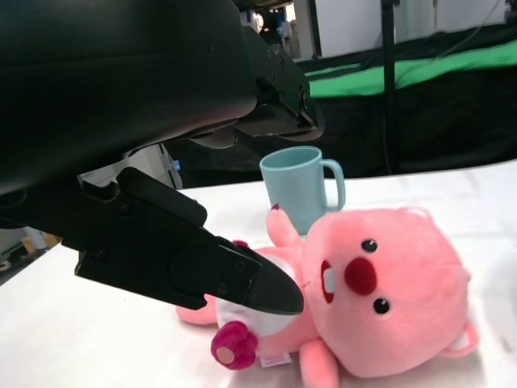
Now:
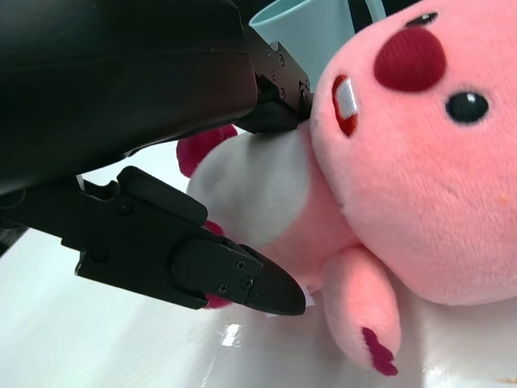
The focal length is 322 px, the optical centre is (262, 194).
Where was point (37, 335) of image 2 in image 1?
[47, 368]
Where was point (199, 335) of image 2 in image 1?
[202, 368]
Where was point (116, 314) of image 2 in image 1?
[129, 353]
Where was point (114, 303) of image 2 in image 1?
[125, 345]
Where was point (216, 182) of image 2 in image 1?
hidden
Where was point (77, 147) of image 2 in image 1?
on the gripper
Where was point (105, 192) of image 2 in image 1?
on the gripper
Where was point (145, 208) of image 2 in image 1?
on the gripper
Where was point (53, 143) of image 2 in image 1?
on the gripper
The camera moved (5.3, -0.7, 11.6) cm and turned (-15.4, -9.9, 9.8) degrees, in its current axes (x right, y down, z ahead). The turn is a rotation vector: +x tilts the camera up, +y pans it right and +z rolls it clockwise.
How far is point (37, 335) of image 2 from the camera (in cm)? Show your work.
Match in image 1: (47, 368)
Lens distortion: small
Corrected for the turn = (47, 368) rotated by (15.4, 9.9, -9.8) degrees = (156, 282)
Shift in x = 156 - 37 = 119 px
Pixels from centre = 156 - 262 = -106 px
Depth = (focal length * move right - pixels from centre * move ahead) / shift = (322 * 5.3 - (-106) * 11.6) / 119 = (1706.6 - (-1229.6)) / 119 = 2936.2 / 119 = 24.7 cm
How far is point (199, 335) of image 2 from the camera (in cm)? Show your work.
Match in image 1: (202, 368)
Lens distortion: small
Corrected for the turn = (202, 368) rotated by (15.4, 9.9, -9.8) degrees = (282, 270)
Shift in x = 282 - 199 = 83 px
Pixels from centre = 282 - 262 = 20 px
Depth = (focal length * move right - pixels from centre * move ahead) / shift = (322 * 5.3 - 20 * 11.6) / 83 = (1706.6 - 232) / 83 = 1474.6 / 83 = 17.8 cm
